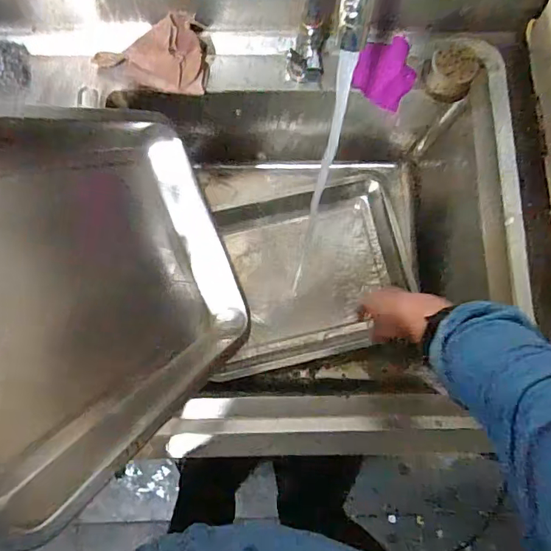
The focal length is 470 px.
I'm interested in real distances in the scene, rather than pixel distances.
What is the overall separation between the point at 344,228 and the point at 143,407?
55.9 centimetres

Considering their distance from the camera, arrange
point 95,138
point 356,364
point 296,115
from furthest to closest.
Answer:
point 356,364, point 296,115, point 95,138

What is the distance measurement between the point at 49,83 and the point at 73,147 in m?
0.181

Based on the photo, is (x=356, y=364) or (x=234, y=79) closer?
(x=234, y=79)

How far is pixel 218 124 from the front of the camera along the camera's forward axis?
0.825m

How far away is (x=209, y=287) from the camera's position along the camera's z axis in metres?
0.604

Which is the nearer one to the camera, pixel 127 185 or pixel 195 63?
pixel 127 185

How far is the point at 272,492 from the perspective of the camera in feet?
4.029

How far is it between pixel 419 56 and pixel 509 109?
144 millimetres

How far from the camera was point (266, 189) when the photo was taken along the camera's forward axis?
88.1cm

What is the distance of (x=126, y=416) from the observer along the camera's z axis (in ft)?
1.359

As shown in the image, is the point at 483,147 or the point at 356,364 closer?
the point at 483,147

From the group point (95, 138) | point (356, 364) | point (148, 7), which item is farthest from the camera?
point (356, 364)

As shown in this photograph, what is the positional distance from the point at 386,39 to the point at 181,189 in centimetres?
33.5

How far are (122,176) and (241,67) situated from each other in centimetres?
23.8

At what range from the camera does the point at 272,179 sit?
87.9 centimetres

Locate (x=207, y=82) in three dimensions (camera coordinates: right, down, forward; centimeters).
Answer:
(-9.3, -26.3, 64.2)

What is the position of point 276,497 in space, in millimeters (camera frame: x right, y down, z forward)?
(2, 575, 1228)

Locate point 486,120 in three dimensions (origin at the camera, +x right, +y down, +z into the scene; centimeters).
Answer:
(28.9, -21.2, 66.1)

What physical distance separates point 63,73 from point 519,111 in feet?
2.041

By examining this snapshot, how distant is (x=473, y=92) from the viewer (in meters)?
0.661

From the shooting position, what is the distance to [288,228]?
0.858m

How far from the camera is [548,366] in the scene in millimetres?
354
